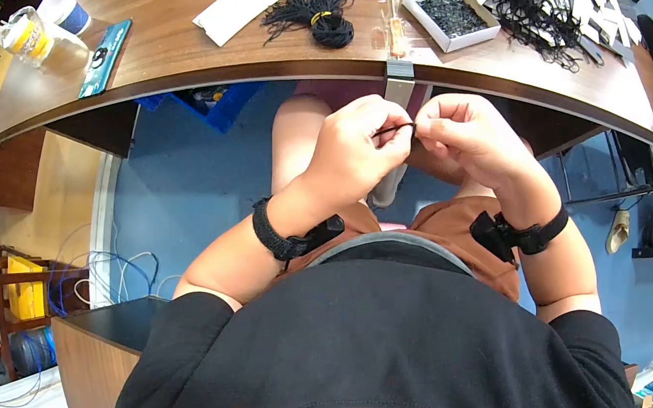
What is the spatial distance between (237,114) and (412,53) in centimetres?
81.8

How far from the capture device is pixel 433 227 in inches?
20.61

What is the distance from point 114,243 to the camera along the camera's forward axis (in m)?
1.13

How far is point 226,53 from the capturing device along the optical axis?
1.191 ft

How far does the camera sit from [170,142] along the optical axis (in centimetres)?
109.2

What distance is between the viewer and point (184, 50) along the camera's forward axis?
14.52 inches

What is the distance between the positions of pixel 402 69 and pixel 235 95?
0.82 m

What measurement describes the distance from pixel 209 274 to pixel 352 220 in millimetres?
274

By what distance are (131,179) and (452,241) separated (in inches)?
51.20

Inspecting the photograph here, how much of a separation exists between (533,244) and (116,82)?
2.049 feet

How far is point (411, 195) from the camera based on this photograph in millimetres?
1052

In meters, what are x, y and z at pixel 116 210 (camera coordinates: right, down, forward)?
(-0.963, 0.014, 1.148)

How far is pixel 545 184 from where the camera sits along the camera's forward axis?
239 millimetres

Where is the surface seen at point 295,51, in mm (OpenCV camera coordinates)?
(-39, -198, 355)

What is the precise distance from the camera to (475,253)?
449 mm

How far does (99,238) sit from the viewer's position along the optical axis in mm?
1104

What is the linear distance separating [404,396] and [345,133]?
0.20 m

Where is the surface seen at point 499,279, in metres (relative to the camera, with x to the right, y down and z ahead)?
(0.285, 0.120, 0.428)
